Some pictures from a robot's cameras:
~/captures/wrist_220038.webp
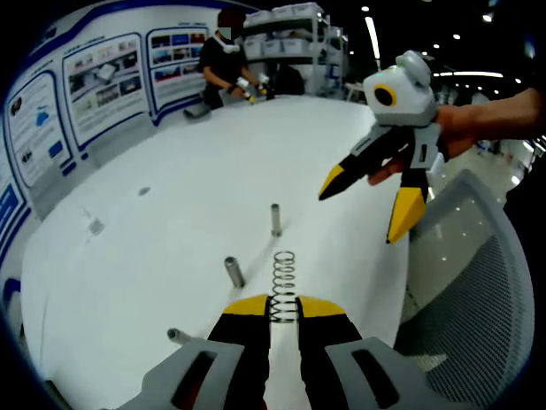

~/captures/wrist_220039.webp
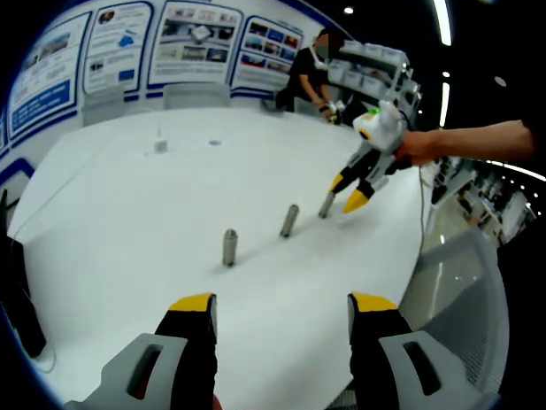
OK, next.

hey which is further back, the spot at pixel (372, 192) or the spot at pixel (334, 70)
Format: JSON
{"estimate": "spot at pixel (334, 70)"}

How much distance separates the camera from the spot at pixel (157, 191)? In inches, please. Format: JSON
{"estimate_in": 12.0}

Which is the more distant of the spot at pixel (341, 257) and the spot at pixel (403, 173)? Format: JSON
{"estimate": "spot at pixel (403, 173)"}

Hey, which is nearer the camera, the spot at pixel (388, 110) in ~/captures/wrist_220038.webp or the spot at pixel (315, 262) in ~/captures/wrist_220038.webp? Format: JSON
{"estimate": "spot at pixel (388, 110) in ~/captures/wrist_220038.webp"}

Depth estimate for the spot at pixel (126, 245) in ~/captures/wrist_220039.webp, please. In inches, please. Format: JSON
{"estimate_in": 8.0}

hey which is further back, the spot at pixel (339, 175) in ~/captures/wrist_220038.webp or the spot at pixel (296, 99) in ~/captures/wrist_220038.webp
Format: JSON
{"estimate": "spot at pixel (296, 99) in ~/captures/wrist_220038.webp"}

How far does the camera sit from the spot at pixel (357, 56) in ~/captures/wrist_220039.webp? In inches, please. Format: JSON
{"estimate_in": 71.0}

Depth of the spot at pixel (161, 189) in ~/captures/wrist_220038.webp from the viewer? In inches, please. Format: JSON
{"estimate_in": 16.4}

